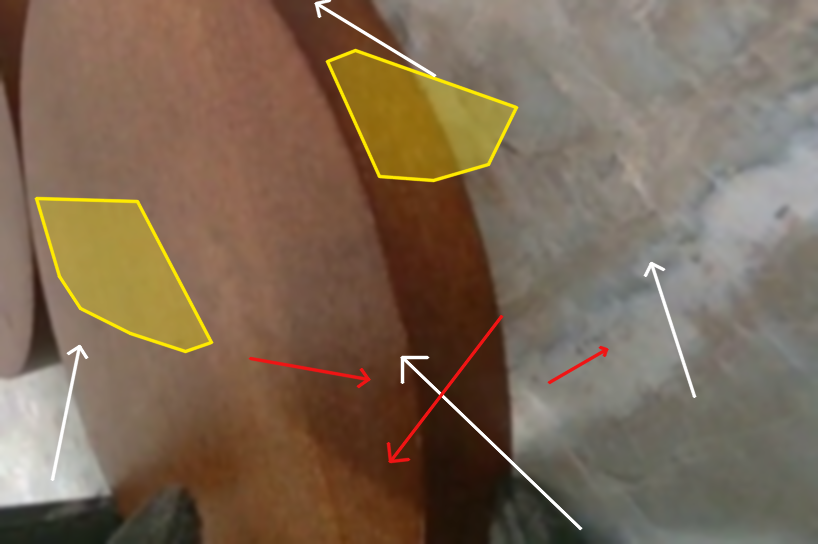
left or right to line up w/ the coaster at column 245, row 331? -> Left
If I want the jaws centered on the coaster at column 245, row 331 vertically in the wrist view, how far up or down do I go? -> Up: 0.9 centimetres
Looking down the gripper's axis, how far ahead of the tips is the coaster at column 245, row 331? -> ~2.2 centimetres
